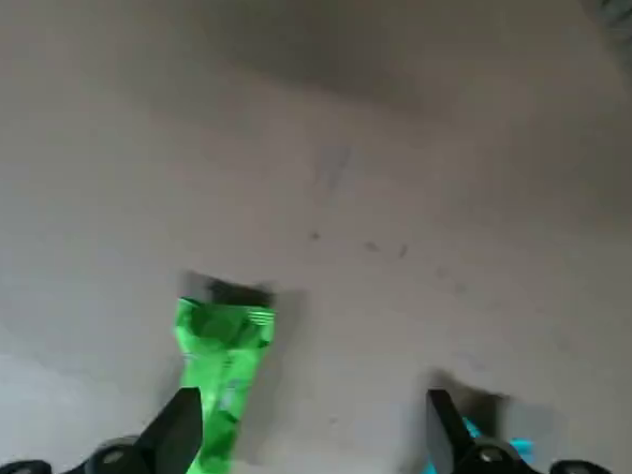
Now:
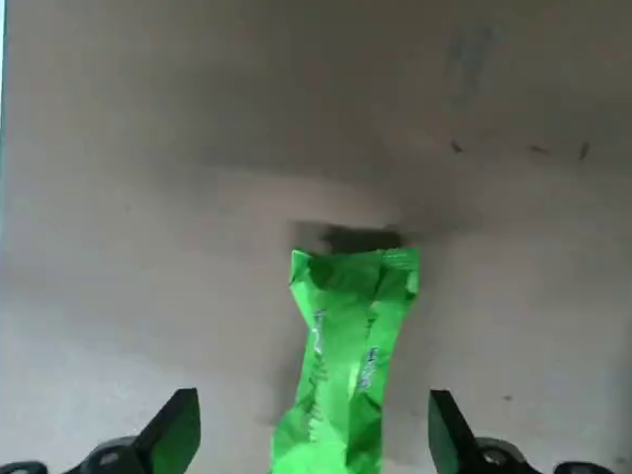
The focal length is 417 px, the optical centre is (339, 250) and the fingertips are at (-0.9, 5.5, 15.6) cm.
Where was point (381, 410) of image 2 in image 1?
[237, 423]
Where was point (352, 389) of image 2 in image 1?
[209, 410]
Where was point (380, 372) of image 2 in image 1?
[240, 395]
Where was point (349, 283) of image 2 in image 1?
[216, 332]
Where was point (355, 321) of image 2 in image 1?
[214, 363]
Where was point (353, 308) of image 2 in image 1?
[215, 353]
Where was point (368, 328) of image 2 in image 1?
[224, 368]
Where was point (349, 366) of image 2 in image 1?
[206, 394]
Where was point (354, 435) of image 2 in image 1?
[209, 443]
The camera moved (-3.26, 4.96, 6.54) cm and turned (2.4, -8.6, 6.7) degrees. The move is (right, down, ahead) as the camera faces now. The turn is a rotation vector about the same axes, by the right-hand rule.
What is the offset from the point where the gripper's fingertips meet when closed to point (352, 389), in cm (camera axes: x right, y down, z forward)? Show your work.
Match in image 1: (209, 410)
Lens distortion: small
Corrected for the turn = (209, 410) rotated by (-2.4, 8.6, -6.7) degrees = (293, 435)
Parallax in x = 293 − 352 = -59 px
Pixels from centre = 293 − 339 = -46 px
Depth = (focal length × move right − pixels from centre × move ahead) ÷ parallax = (417 × (-3.26) − (-46) × 6.54) ÷ (-59) = (-1359.42 − (-300.84)) ÷ (-59) = -1058.58 ÷ (-59) = 17.9 cm
Right of the camera = (x − centre x) × depth ÷ focal length = (352 − 339) × 17.9 ÷ 417 = 0.6 cm
Down from the camera = (y − centre y) × depth ÷ focal length = (389 − 250) × 17.9 ÷ 417 = 6.0 cm
Offset = (right, down, depth) − fingertips = (0.6, 6.0, 17.9) − (-0.9, 5.5, 15.6) = (1.5, 0.5, 2.3) cm
Is that point where the fingertips would close? no
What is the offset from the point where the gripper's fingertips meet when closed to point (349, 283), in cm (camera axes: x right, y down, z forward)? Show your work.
Match in image 1: (216, 332)
Lens distortion: small
Corrected for the turn = (216, 332) rotated by (-2.4, 8.6, -6.7) degrees = (292, 357)
Parallax in y = 357 − 283 = 74 px
Pixels from centre = 357 − 250 = 107 px
Depth = (focal length × move down − pixels from centre × move ahead) ÷ parallax = (417 × 4.96 − 107 × 6.54) ÷ 74 = (2068.32 − 699.78) ÷ 74 = 1368.54 ÷ 74 = 18.5 cm
Right of the camera = (x − centre x) × depth ÷ focal length = (349 − 339) × 18.5 ÷ 417 = 0.4 cm
Down from the camera = (y − centre y) × depth ÷ focal length = (283 − 250) × 18.5 ÷ 417 = 1.5 cm
Offset = (right, down, depth) − fingertips = (0.4, 1.5, 18.5) − (-0.9, 5.5, 15.6) = (1.3, -4.0, 2.9) cm
Is that point where the fingertips would close? no
